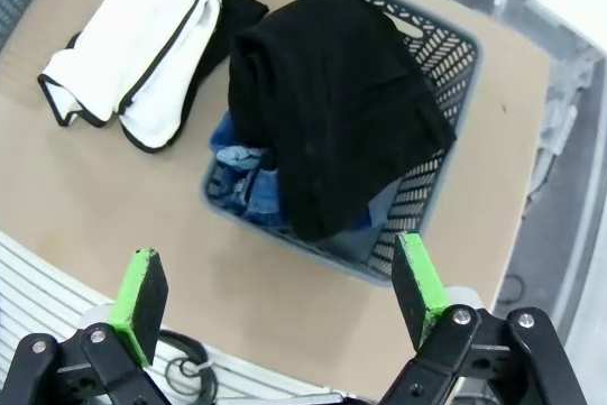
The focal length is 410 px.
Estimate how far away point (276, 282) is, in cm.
49.4
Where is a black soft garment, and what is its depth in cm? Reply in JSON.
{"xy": [331, 92], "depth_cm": 37.1}
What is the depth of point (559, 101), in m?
1.47
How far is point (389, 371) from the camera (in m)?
0.48
